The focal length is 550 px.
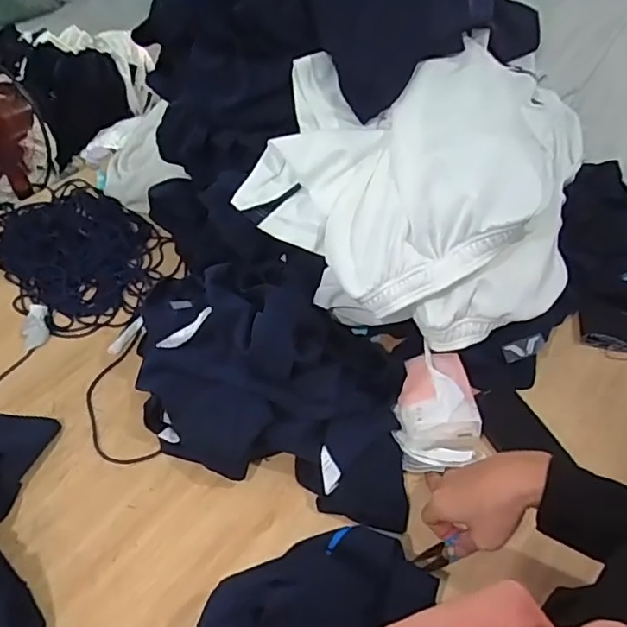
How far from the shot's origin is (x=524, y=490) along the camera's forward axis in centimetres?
50.7

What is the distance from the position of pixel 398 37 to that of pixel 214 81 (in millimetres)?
355

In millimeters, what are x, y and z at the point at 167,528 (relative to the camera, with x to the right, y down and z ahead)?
(-172, 255, 652)

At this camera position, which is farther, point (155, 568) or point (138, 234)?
point (138, 234)

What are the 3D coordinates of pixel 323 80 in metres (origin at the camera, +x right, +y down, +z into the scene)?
(0.014, -0.335, 0.787)

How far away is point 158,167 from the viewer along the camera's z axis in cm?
107.5

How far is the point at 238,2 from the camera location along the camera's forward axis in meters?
0.812

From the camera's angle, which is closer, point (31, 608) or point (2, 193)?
point (31, 608)

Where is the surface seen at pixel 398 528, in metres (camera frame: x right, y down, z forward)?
(0.101, 0.255, 0.649)

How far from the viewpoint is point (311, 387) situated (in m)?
0.697

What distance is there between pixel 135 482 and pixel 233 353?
0.210 metres

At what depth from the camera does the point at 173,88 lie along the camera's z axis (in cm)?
97.0

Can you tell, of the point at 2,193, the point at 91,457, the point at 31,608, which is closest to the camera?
the point at 31,608

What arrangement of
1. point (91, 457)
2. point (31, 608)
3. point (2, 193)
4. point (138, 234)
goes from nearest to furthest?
point (31, 608), point (91, 457), point (138, 234), point (2, 193)

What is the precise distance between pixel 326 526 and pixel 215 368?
236 mm

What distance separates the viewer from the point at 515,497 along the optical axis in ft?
1.667

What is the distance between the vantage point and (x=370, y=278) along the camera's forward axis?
0.710m

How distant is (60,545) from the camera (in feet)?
2.121

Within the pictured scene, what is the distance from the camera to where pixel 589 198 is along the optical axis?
0.875 metres

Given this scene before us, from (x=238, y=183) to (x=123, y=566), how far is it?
52.6cm

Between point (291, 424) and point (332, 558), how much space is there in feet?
0.552

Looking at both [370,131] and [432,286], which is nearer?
[432,286]

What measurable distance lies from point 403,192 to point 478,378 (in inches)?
11.36
